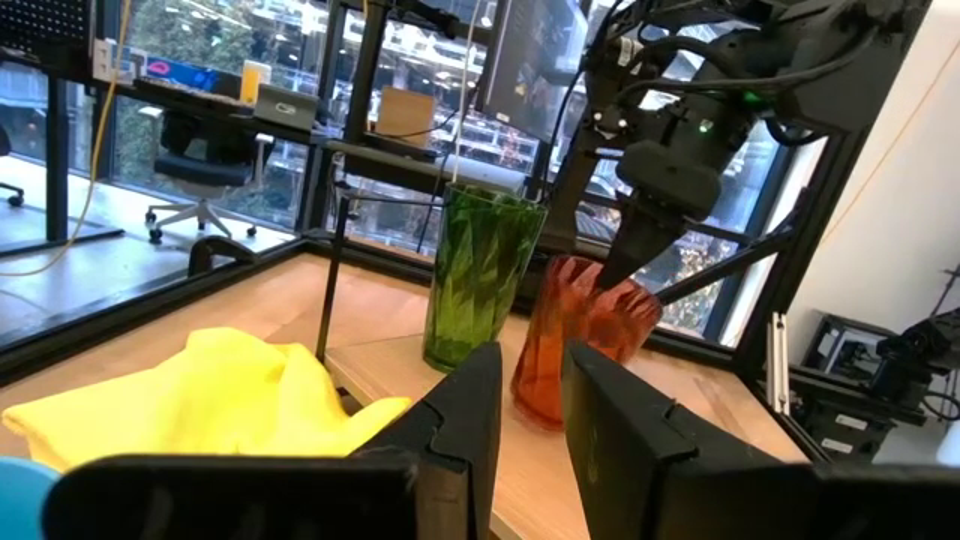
From the camera's view, to reach the green tumbler, which way must the yellow cloth at (237,398) travel horizontally?
Answer:
right
In screen terms, is the green tumbler up or down from the yellow cloth at (237,398)?
Answer:
up
